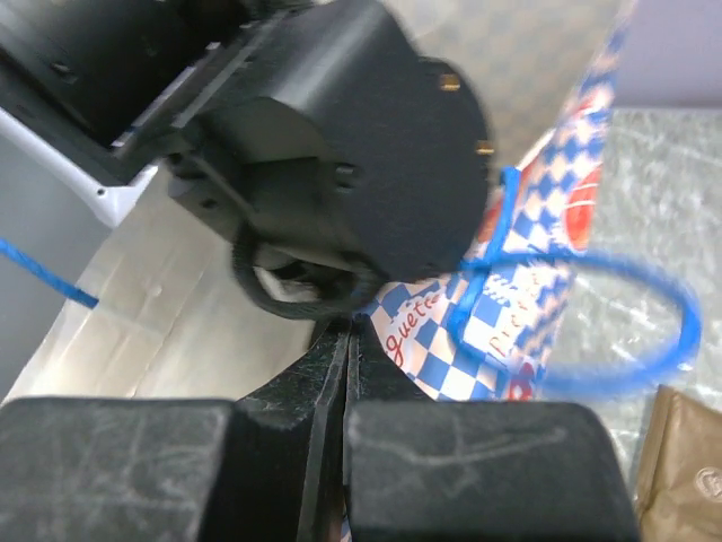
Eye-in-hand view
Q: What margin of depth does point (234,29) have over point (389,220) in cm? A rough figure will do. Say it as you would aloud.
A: four centimetres
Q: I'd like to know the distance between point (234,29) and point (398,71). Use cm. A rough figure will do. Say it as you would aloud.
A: eight centimetres
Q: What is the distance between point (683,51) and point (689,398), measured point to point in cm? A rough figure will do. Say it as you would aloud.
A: forty centimetres
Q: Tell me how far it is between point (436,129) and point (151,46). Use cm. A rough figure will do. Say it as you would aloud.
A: nine centimetres
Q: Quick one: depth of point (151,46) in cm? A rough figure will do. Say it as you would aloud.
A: thirteen centimetres
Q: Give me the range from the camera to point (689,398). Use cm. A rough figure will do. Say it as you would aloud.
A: forty centimetres
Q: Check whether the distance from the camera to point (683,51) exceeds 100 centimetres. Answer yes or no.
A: no
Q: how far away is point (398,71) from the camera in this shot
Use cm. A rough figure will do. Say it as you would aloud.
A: ten centimetres
